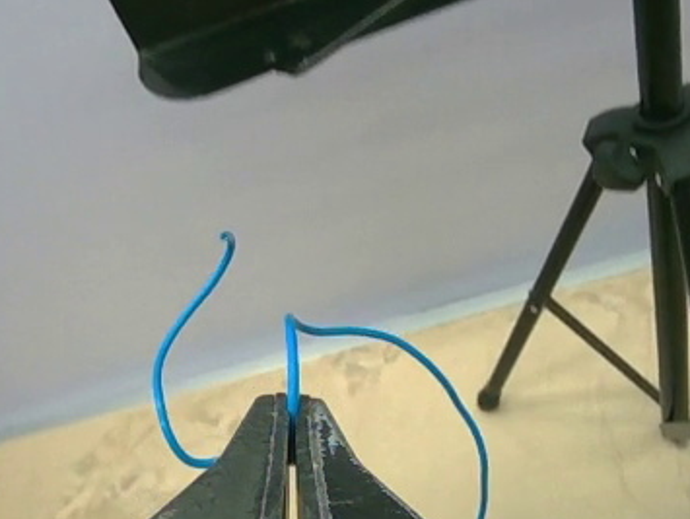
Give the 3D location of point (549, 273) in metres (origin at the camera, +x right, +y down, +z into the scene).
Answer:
(0.128, 0.009, 0.493)

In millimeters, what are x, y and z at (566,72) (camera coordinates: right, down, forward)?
(173, -145, 623)

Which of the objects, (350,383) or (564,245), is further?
(350,383)

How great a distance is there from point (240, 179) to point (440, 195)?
0.177 m

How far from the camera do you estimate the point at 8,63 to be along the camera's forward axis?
0.586m

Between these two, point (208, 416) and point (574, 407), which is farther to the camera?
point (208, 416)

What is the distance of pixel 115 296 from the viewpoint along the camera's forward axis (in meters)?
0.743

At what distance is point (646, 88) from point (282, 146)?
34.0cm

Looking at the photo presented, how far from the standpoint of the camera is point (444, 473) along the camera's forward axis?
62.0 cm

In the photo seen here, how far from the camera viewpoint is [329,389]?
0.720 m

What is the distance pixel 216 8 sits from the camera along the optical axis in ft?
0.938

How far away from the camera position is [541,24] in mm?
596

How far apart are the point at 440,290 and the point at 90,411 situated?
39.8 centimetres

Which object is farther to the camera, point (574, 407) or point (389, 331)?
point (389, 331)

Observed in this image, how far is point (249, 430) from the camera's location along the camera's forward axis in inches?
4.70

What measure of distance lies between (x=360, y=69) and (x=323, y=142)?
0.232 feet

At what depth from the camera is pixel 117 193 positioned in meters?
0.668

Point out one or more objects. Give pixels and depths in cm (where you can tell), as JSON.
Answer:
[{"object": "tripod", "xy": [663, 234], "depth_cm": 41.9}, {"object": "single blue cable", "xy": [426, 360]}]
